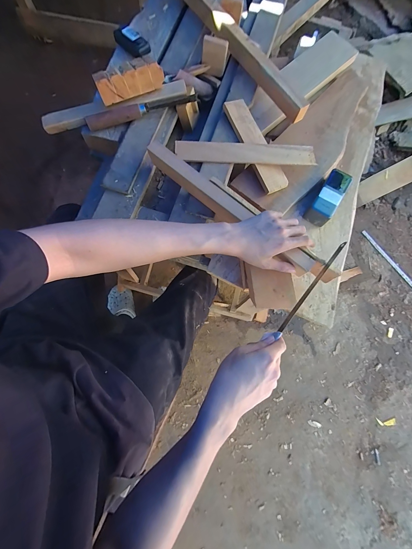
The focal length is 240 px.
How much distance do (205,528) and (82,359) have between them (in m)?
1.03

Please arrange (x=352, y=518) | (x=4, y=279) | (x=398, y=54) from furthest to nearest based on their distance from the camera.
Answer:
(x=398, y=54) → (x=352, y=518) → (x=4, y=279)

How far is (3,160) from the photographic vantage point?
1.41 metres

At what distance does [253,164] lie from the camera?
569mm

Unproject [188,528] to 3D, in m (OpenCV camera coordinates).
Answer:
(-0.070, 1.006, 0.932)

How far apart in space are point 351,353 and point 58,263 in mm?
1273

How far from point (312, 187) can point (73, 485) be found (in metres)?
0.69

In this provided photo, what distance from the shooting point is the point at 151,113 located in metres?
0.57

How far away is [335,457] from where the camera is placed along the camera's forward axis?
1.03 m

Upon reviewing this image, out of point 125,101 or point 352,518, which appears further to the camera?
point 352,518

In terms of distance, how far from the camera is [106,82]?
506 mm

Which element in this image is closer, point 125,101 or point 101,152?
point 125,101

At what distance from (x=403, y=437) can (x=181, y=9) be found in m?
1.79

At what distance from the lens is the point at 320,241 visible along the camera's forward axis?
0.57 m

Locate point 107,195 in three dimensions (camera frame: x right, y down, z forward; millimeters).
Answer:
(-222, -177, 530)

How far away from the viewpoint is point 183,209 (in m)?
0.52

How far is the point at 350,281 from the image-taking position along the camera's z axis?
3.993 ft

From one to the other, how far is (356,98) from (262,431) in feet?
4.10

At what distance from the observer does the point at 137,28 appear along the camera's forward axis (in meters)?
0.66

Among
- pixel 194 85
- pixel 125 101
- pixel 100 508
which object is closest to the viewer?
pixel 100 508

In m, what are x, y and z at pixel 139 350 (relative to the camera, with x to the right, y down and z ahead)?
(-0.139, 0.158, 0.487)

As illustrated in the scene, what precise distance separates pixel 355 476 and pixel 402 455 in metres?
0.23

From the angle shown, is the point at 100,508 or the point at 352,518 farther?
the point at 352,518
